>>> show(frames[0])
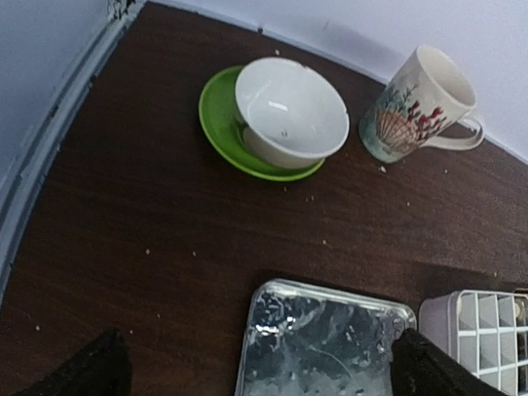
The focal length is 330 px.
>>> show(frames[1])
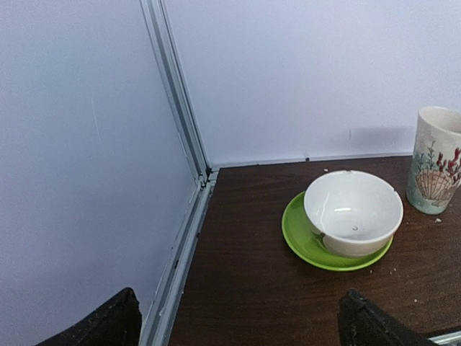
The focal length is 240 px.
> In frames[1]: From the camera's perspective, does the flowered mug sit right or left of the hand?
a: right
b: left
a
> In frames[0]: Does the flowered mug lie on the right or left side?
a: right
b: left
a
